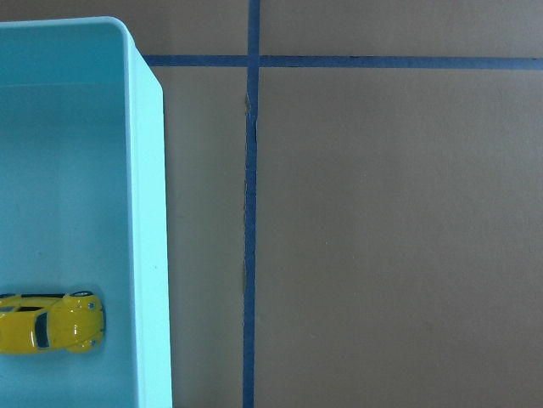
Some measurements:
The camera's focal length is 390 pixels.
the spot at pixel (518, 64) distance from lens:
344 mm
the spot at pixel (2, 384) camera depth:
357 mm
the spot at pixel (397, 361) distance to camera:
352 mm
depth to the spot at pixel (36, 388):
356 mm
